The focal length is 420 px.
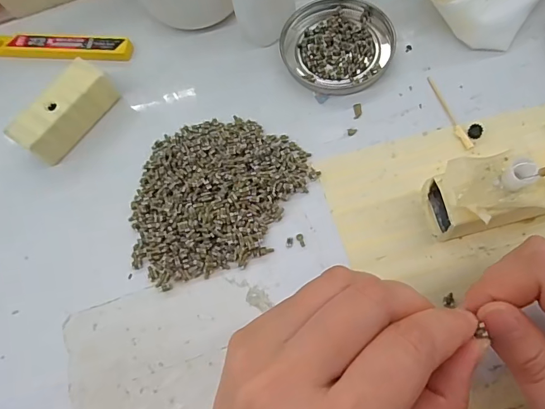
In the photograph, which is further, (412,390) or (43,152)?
(43,152)

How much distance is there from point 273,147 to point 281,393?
0.17m

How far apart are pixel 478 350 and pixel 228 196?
158 mm

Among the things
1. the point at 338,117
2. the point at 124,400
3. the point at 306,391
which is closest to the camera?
the point at 306,391

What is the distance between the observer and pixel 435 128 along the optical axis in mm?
260

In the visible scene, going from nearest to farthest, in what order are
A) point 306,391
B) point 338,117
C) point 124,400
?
1. point 306,391
2. point 124,400
3. point 338,117

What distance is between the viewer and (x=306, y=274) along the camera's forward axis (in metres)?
0.24

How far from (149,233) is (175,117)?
0.275 ft

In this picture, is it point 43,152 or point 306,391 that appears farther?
point 43,152

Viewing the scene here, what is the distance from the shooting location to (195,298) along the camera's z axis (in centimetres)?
25.2

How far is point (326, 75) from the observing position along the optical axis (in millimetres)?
285

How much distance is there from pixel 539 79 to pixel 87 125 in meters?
0.31

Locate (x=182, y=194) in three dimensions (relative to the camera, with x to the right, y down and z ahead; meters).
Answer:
(-0.054, -0.007, 0.266)

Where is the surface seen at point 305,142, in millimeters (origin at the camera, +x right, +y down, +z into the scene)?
(22, -41, 273)

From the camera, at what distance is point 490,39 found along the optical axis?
270mm

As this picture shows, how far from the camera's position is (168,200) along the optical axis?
26.5 centimetres

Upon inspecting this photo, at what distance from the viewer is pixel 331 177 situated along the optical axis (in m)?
0.26

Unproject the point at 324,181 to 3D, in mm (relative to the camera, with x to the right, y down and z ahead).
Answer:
(33, -14, 261)

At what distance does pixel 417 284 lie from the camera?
0.23 metres

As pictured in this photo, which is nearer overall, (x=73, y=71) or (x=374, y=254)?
(x=374, y=254)

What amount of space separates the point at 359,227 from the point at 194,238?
9.7 centimetres

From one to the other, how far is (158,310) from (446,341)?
0.558 feet

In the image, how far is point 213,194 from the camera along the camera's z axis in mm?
264
